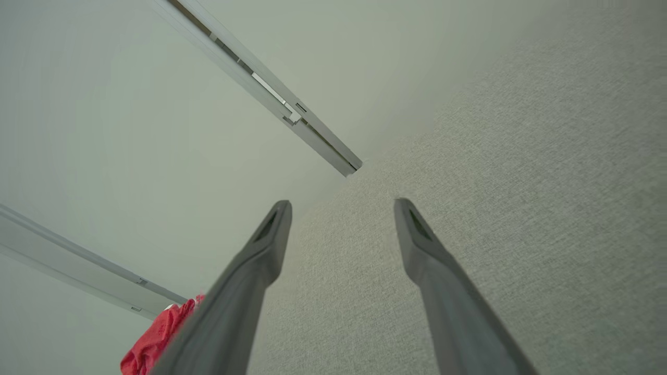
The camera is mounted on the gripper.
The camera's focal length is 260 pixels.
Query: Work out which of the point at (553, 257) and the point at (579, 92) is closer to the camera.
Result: The point at (553, 257).
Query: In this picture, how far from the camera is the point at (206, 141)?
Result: About 765 millimeters.
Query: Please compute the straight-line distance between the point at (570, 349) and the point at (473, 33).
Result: About 696 millimeters.
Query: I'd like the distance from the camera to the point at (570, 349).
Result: About 137 millimeters.
